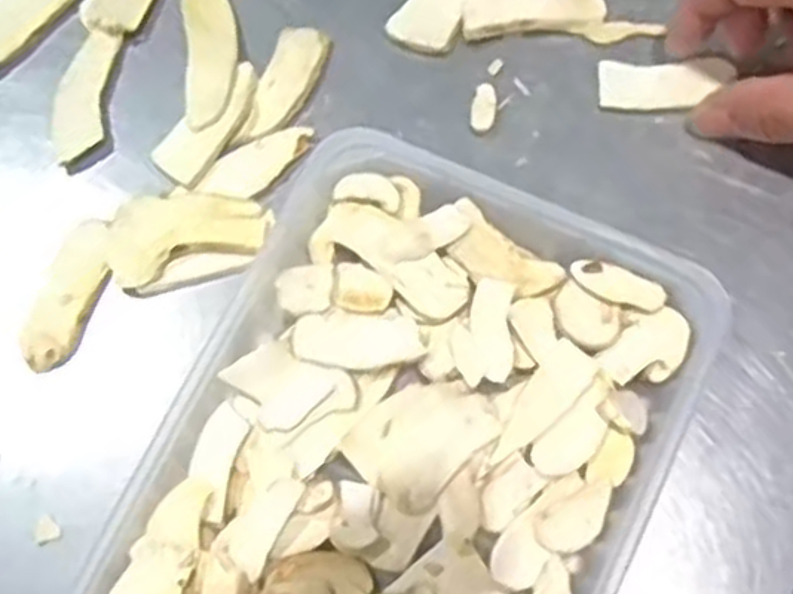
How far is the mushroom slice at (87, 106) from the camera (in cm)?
39.5
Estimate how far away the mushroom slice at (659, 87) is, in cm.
38.7
